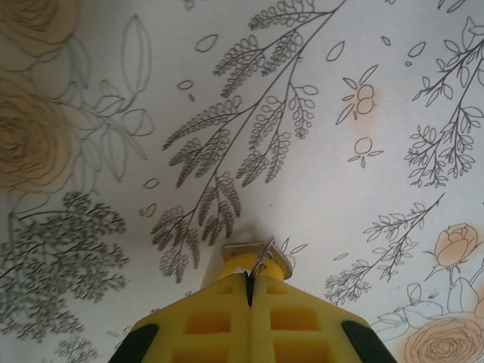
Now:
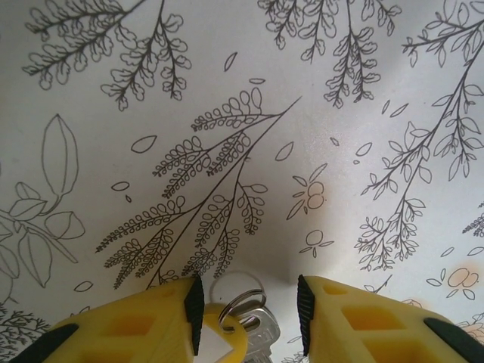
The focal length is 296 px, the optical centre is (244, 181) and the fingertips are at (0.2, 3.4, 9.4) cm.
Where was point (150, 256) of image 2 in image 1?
[208, 157]
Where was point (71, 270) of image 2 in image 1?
[141, 167]
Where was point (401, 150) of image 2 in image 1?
[457, 50]
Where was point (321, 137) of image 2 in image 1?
[372, 36]
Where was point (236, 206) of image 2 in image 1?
[288, 107]
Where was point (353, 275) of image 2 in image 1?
[402, 191]
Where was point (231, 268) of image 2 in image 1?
[281, 174]
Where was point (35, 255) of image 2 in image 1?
[114, 150]
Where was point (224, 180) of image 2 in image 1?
[277, 80]
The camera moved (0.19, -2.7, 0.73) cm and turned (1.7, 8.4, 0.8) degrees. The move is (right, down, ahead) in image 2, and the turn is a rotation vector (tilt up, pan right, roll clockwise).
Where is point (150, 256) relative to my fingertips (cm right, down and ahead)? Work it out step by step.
Same point in image 1: (208, 157)
Lens distortion: small
Corrected for the turn = (208, 157) rotated by (-1.7, -8.4, -0.8) degrees = (163, 166)
Parallax in y = 166 − 256 = -90 px
Pixels from centre = 166 − 181 = -15 px
Depth = (focal length × move down − pixels from centre × move ahead) ÷ parallax = (296 × (-2.7) − (-15) × 0.73) ÷ (-90) = (-799.2 − (-10.95)) ÷ (-90) = -788.25 ÷ (-90) = 8.8 cm
Right of the camera = (x − centre x) × depth ÷ focal length = (150 − 244) × 8.8 ÷ 296 = -2.8 cm
Down from the camera = (y − centre y) × depth ÷ focal length = (256 − 181) × 8.8 ÷ 296 = 2.2 cm
From the fingertips = (right, down, depth) − fingertips = (-2.8, 2.2, 8.8) − (0.2, 3.4, 9.4) = (-3.0, -1.2, -0.6) cm
Is that point where the fingertips would close? maybe
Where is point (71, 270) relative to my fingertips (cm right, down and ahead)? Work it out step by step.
Same point in image 1: (141, 167)
Lens distortion: small
Corrected for the turn = (141, 167) rotated by (-1.7, -8.4, -0.8) degrees = (89, 177)
Parallax in y = 177 − 270 = -93 px
Pixels from centre = 177 − 181 = -4 px
Depth = (focal length × move down − pixels from centre × move ahead) ÷ parallax = (296 × (-2.7) − (-4) × 0.73) ÷ (-93) = (-799.2 − (-2.92)) ÷ (-93) = -796.28 ÷ (-93) = 8.6 cm
Right of the camera = (x − centre x) × depth ÷ focal length = (71 − 244) × 8.6 ÷ 296 = -5.0 cm
Down from the camera = (y − centre y) × depth ÷ focal length = (270 − 181) × 8.6 ÷ 296 = 2.6 cm
From the fingertips = (right, down, depth) − fingertips = (-5.0, 2.6, 8.6) − (0.2, 3.4, 9.4) = (-5.2, -0.8, -0.8) cm
Is that point where the fingertips would close? no
